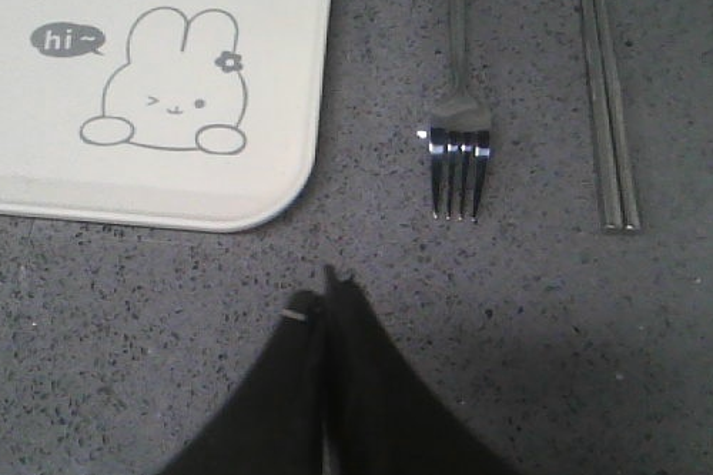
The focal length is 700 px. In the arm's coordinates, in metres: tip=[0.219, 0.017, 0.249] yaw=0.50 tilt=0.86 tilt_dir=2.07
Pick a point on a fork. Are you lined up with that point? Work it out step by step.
Fork: pixel (459, 116)
Where the gripper would land, going straight down: (332, 439)
Offset right in the picture ≈ 0.056 m
Offset up in the picture ≈ 0.121 m
Picture right, in the arm's axes = (cos(yaw), sin(yaw)) = (cos(0.50), sin(0.50)) = (0.878, 0.479)
Picture up, in the arm's axes = (-sin(yaw), cos(yaw)) = (-0.479, 0.878)
Move = offset right · picture right + offset up · picture up = 0.056 · (0.878, 0.479) + 0.121 · (-0.479, 0.878) = (-0.009, 0.133) m
Target = tip + move = (0.219, 0.017) + (-0.009, 0.133) = (0.210, 0.150) m
Length of the move = √((-0.009)² + 0.133²) = 0.133 m
Lined up (within 0.02 m)? 0.133 ≥ 0.02, so no
